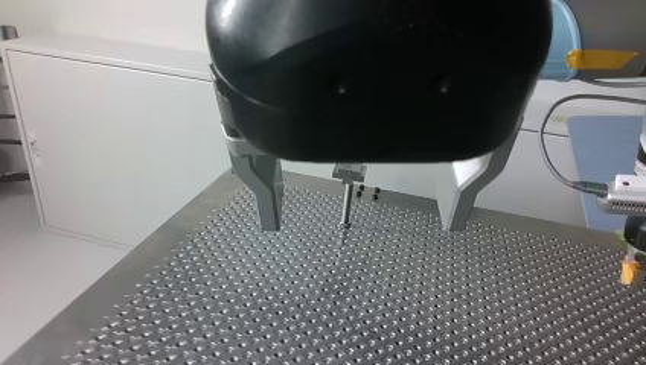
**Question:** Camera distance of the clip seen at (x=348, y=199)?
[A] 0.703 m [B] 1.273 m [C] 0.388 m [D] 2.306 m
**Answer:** [A] 0.703 m

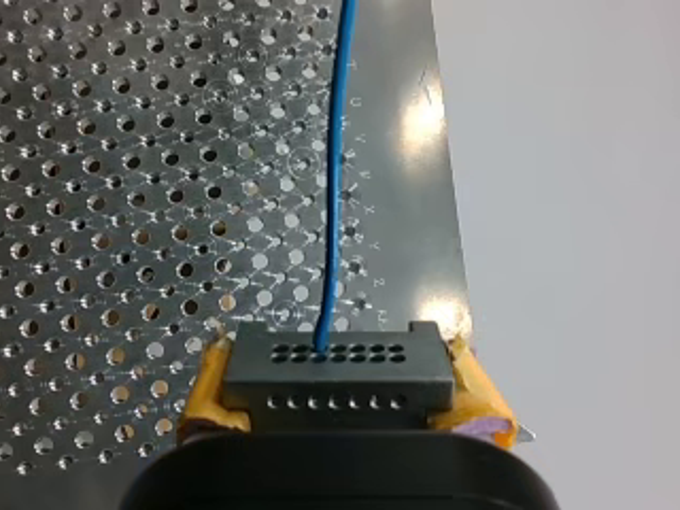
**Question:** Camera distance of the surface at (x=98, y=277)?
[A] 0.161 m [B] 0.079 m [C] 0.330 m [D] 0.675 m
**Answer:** [C] 0.330 m

